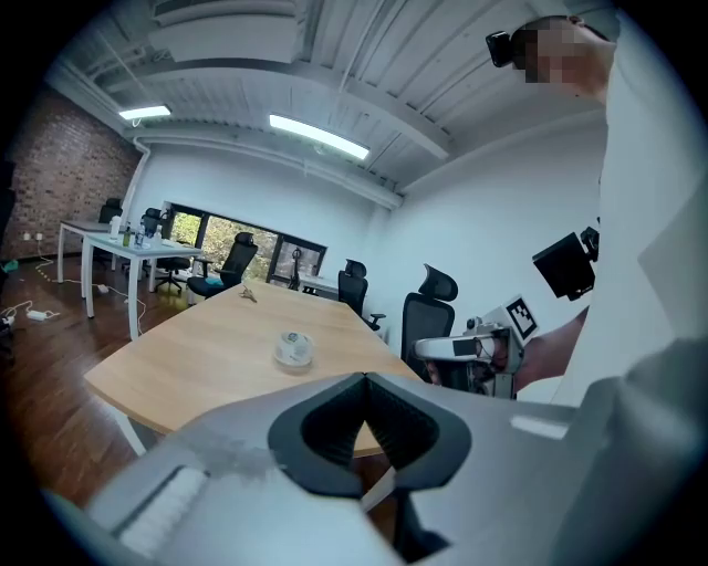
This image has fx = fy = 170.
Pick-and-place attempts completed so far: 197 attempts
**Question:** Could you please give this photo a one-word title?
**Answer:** Office

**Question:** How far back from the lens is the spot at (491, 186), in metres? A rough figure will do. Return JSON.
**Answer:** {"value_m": 1.1}

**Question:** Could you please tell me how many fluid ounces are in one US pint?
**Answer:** There are 16 US fluid ounces in one US pint.

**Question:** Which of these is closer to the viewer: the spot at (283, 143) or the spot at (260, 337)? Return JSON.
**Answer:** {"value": "spot at (260, 337)"}

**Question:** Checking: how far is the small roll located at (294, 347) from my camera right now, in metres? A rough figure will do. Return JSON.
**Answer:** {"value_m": 0.4}

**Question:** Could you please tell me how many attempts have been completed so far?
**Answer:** 197 attempts

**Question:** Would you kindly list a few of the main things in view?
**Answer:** Tables, chairs, windows, ceiling lights, a person

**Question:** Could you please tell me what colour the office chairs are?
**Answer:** Black

